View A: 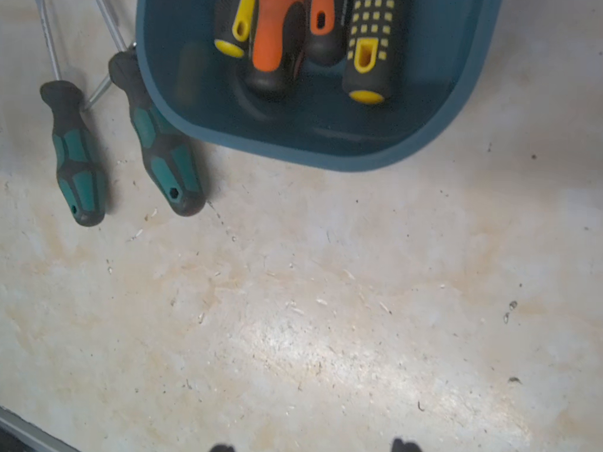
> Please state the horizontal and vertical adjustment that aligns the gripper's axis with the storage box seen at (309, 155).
left by 0.2 in; up by 1.5 in
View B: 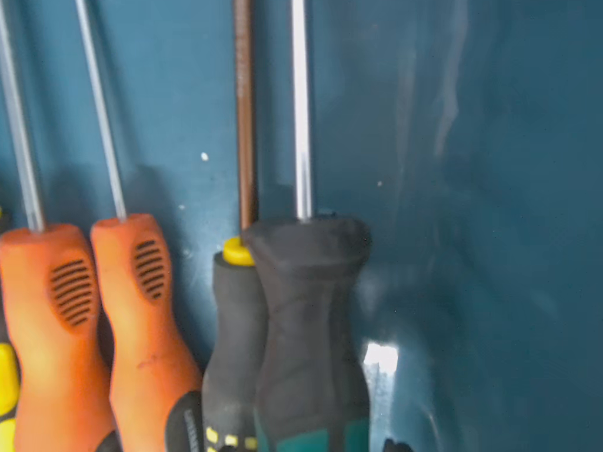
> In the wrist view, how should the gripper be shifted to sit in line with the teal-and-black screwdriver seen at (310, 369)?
left by 0.1 in; up by 1.2 in
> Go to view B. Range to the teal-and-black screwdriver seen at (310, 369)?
3.0 in
